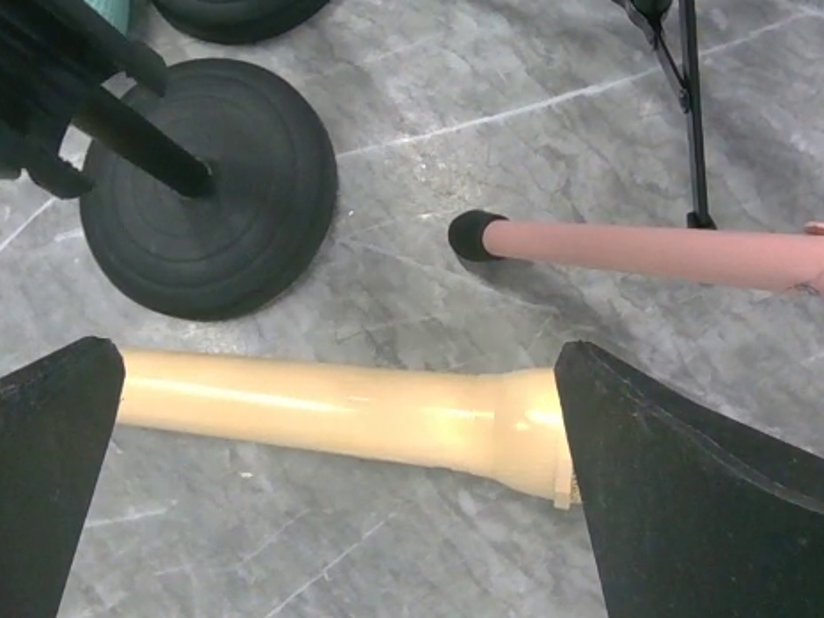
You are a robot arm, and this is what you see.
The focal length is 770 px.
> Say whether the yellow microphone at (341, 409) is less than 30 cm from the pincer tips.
yes
